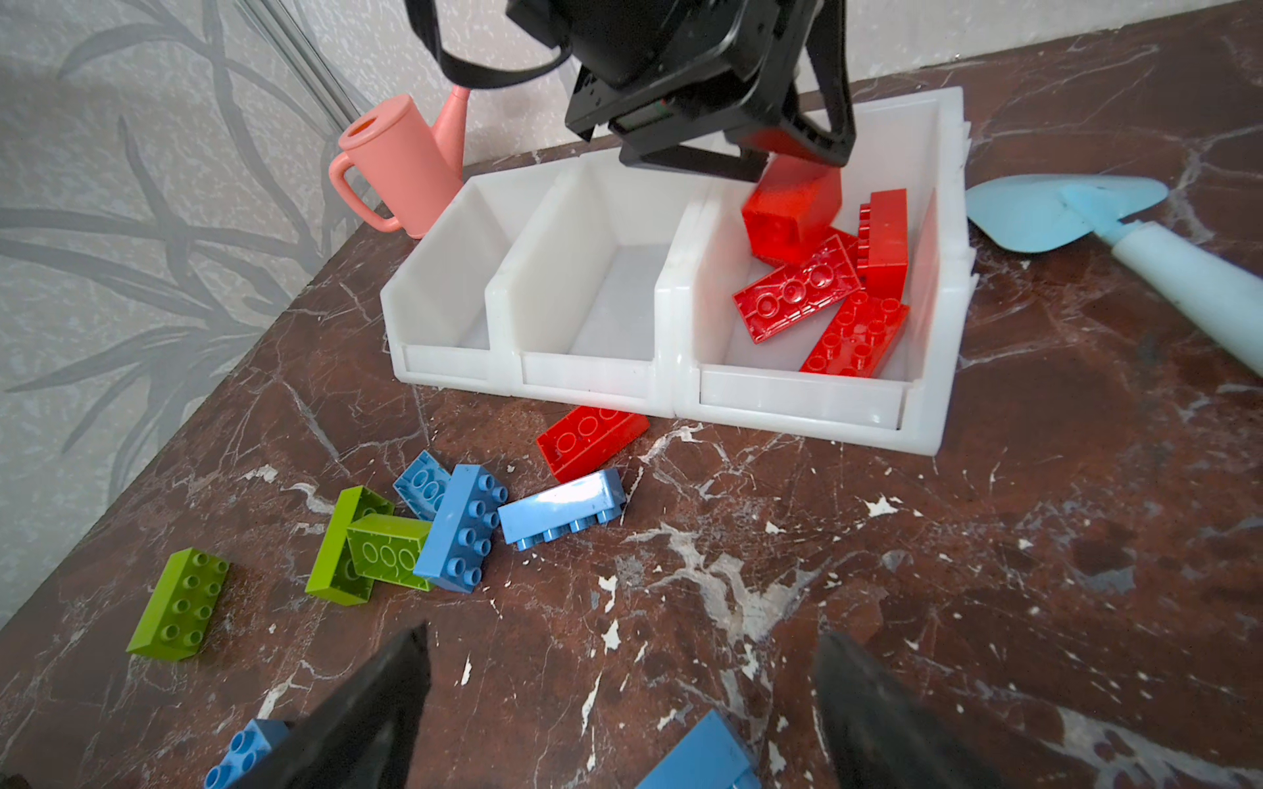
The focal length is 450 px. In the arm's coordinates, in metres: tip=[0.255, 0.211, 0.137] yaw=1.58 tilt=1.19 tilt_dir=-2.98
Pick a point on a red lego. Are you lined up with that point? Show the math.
Red lego: pixel (793, 204)
Spot straight below the gripper: (706, 710)
Gap right in the picture ≈ 0.089 m
Gap up in the picture ≈ 0.211 m
Picture right, in the arm's axes = (cos(yaw), sin(yaw)) = (cos(1.58), sin(1.58)) = (-0.009, 1.000)
Picture up, in the arm's axes = (-sin(yaw), cos(yaw)) = (-1.000, -0.009)
Move = gap right × picture right + gap up × picture up = 0.089 × (-0.009, 1.000) + 0.211 × (-1.000, -0.009) = (-0.212, 0.087) m
Goal = tip + move = (0.255, 0.211) + (-0.212, 0.087) = (0.043, 0.298) m
Distance to move = √((-0.212)² + 0.087²) = 0.229 m
Lined up (within 0.02 m)? 0.229 ≥ 0.02, so no
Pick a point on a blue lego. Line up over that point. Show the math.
Blue lego: pixel (704, 759)
Spot straight below the gripper: (706, 710)
Gap right in the picture ≈ -0.003 m
Gap up in the picture ≈ -0.014 m
Picture right, in the arm's axes = (cos(yaw), sin(yaw)) = (cos(1.58), sin(1.58)) = (-0.009, 1.000)
Picture up, in the arm's axes = (-sin(yaw), cos(yaw)) = (-1.000, -0.009)
Move = gap right × picture right + gap up × picture up = -0.003 × (-0.009, 1.000) + (-0.014) × (-1.000, -0.009) = (0.014, -0.003) m
Goal = tip + move = (0.255, 0.211) + (0.014, -0.003) = (0.269, 0.208) m
Distance to move = √(0.014² + (-0.003)²) = 0.014 m
Lined up before the move (within 0.02 m)? 0.014 < 0.02, so yes
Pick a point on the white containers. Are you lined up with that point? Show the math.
White containers: pixel (587, 380)
Spot straight below the gripper: (706, 710)
Gap right in the picture ≈ -0.049 m
Gap up in the picture ≈ 0.159 m
Picture right, in the arm's axes = (cos(yaw), sin(yaw)) = (cos(1.58), sin(1.58)) = (-0.009, 1.000)
Picture up, in the arm's axes = (-sin(yaw), cos(yaw)) = (-1.000, -0.009)
Move = gap right × picture right + gap up × picture up = -0.049 × (-0.009, 1.000) + 0.159 × (-1.000, -0.009) = (-0.159, -0.050) m
Goal = tip + move = (0.255, 0.211) + (-0.159, -0.050) = (0.096, 0.161) m
Distance to move = √((-0.159)² + (-0.050)²) = 0.167 m
Lined up (within 0.02 m)? 0.167 ≥ 0.02, so no
